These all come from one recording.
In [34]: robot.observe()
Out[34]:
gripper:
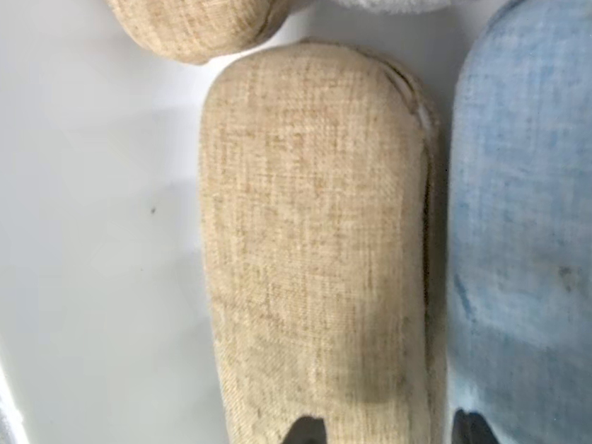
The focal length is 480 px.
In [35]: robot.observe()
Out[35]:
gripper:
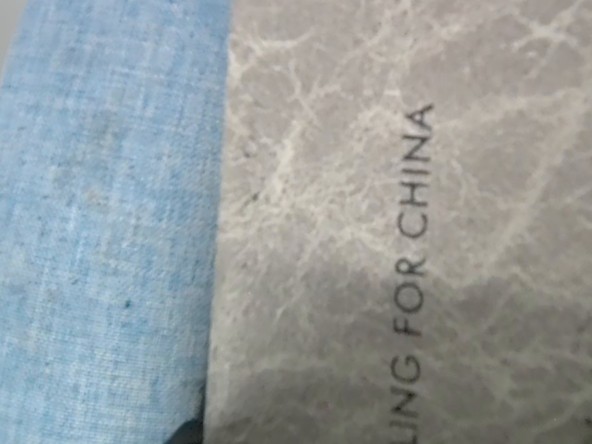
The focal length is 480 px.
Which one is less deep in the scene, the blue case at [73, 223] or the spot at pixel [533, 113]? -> The spot at pixel [533, 113].
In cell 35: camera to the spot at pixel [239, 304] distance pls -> 8.3 centimeters.
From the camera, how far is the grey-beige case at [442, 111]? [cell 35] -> 6.8 centimeters.
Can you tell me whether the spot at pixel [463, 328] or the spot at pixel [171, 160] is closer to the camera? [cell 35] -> The spot at pixel [463, 328].
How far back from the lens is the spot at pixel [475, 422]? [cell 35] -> 7.2 centimeters.
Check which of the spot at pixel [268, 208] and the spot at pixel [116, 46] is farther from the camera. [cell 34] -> The spot at pixel [116, 46].
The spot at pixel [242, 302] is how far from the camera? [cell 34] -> 11.8 centimeters.
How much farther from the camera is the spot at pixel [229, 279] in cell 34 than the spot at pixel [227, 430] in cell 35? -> 3.2 centimeters.
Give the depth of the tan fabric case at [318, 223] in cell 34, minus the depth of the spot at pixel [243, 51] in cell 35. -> 2.2 centimeters.
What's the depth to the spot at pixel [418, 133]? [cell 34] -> 8.9 centimeters.
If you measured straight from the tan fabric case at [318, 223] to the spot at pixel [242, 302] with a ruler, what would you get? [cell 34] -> 3.1 centimeters.
